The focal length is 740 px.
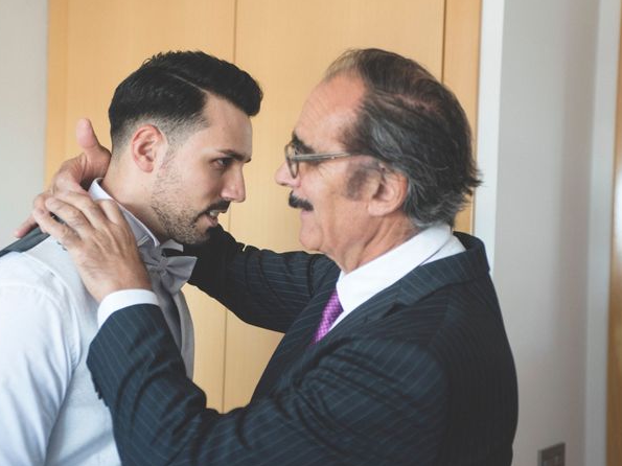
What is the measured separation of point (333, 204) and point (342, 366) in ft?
1.02

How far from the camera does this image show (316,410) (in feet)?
3.22

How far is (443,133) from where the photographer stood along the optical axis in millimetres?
1132

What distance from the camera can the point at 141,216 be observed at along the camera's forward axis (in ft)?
4.26

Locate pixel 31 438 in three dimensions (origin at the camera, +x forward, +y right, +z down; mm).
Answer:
(1008, -381, 281)

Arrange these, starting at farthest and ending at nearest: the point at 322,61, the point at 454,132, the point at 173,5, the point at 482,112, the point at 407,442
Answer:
1. the point at 173,5
2. the point at 322,61
3. the point at 482,112
4. the point at 454,132
5. the point at 407,442

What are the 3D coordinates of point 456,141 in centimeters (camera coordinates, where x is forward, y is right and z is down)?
(115, 23, -14)

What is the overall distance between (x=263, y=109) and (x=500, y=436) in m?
1.28

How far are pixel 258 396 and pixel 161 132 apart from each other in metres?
0.49

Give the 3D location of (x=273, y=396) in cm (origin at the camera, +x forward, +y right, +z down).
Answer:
(105, -5, 23)

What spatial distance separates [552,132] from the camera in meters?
1.83

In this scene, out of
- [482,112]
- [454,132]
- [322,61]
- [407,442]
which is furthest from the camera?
[322,61]

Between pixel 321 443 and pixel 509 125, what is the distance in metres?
0.98

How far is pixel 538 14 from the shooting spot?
1.75 meters

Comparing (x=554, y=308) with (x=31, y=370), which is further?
(x=554, y=308)

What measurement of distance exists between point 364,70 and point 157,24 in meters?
1.42

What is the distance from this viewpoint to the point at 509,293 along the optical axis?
1.74m

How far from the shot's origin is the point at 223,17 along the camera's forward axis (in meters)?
2.22

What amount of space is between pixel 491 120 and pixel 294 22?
67 cm

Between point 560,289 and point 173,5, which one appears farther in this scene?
point 173,5

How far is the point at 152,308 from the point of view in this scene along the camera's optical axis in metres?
1.07

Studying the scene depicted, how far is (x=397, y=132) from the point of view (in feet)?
3.69

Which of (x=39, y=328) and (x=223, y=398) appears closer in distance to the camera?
(x=39, y=328)
